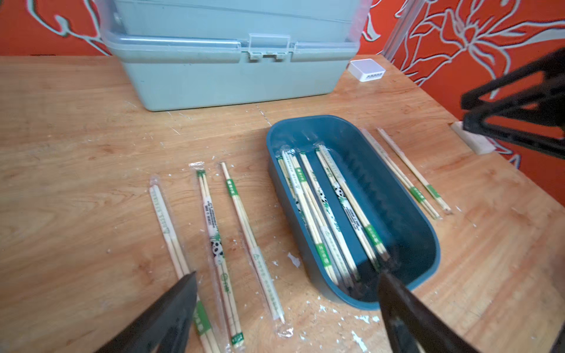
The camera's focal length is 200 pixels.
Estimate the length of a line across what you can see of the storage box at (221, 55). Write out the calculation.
Actual size ≈ 39.3 cm
Endpoints: (115, 55), (354, 55)
Size in the image = 354 - 115 = 239 px
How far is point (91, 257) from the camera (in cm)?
20.6
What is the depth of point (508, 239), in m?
0.347
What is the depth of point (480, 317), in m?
0.258
